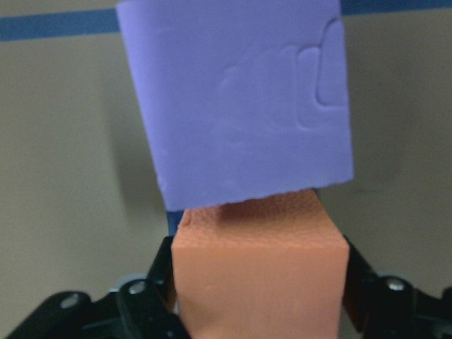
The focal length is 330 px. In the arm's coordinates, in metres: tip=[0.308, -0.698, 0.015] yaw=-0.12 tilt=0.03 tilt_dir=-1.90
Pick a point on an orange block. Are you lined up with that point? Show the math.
Orange block: at (258, 283)
Where the gripper would land: (255, 248)
Offset right in the picture ≈ -0.001 m
Offset up in the picture ≈ 0.012 m, after correcting for the viewing angle (in raw pixels, the point is below the landing spot)
Picture right, in the arm's axes = (cos(yaw), sin(yaw)) = (cos(-0.12), sin(-0.12)) = (0.993, -0.120)
Picture up, in the arm's axes = (-sin(yaw), cos(yaw)) = (0.120, 0.993)
Move = offset right × picture right + offset up × picture up = -0.001 × (0.993, -0.120) + 0.012 × (0.120, 0.993) = (0.000, 0.012) m
Goal = tip + move = (0.308, -0.698) + (0.000, 0.012) = (0.308, -0.686) m
Length of the move = √(0.000² + 0.012²) = 0.012 m
Lined up (within 0.02 m)? 0.012 < 0.02, so yes
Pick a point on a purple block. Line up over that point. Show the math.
Purple block: at (236, 106)
Where the gripper would land: (255, 248)
Offset right in the picture ≈ -0.008 m
Offset up in the picture ≈ 0.071 m
Picture right, in the arm's axes = (cos(yaw), sin(yaw)) = (cos(-0.12), sin(-0.12)) = (0.993, -0.120)
Picture up, in the arm's axes = (-sin(yaw), cos(yaw)) = (0.120, 0.993)
Move = offset right × picture right + offset up × picture up = -0.008 × (0.993, -0.120) + 0.071 × (0.120, 0.993) = (0.001, 0.071) m
Goal = tip + move = (0.308, -0.698) + (0.001, 0.071) = (0.309, -0.627) m
Length of the move = √(0.001² + 0.071²) = 0.071 m
Lined up before moving (within 0.02 m)? 0.071 ≥ 0.02, so no
